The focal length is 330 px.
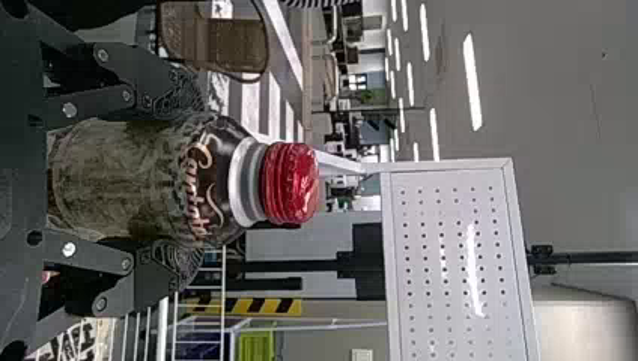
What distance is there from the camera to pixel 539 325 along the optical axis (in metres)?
1.845

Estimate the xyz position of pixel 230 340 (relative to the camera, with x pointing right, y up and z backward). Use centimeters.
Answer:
(-48.2, -88.4, -177.1)

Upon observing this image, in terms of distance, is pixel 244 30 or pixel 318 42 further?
pixel 318 42

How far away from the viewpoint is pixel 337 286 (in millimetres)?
2022

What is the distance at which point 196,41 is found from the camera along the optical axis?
172.8 cm

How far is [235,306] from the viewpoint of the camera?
2.008 metres

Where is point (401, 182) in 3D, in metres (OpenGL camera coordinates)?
(0.121, -0.005, -0.484)

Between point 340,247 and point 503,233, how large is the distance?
169.5 centimetres

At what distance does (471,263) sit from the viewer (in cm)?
45.4

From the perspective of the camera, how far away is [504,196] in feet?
1.527

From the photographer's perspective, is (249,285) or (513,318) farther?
(249,285)

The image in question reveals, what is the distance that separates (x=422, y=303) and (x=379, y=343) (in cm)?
170.5

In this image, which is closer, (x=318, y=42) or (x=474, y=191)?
(x=474, y=191)

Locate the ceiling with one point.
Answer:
(557,60)

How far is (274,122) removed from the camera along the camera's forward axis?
15.111ft

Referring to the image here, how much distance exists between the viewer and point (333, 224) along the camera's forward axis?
2147 millimetres

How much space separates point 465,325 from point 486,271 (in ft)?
0.261

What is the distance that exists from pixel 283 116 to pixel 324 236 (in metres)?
3.377
